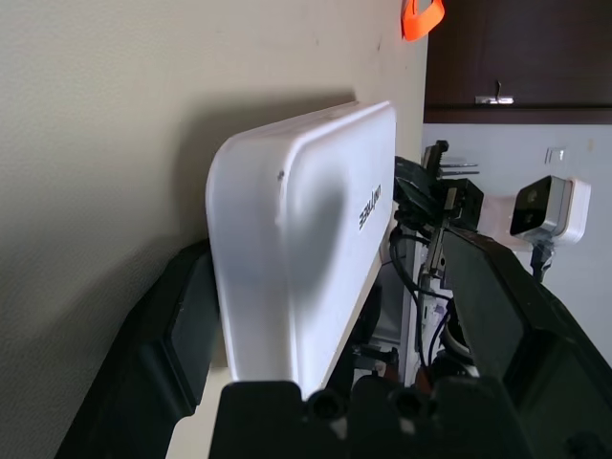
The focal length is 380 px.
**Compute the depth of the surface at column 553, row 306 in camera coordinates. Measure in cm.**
Around 8.0cm.

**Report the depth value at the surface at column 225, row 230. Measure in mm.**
Close to 96mm.

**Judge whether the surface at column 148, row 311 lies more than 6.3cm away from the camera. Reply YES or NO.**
YES

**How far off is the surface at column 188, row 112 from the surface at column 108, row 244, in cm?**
I'd say 4.2cm.

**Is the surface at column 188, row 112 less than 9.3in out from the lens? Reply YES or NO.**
YES

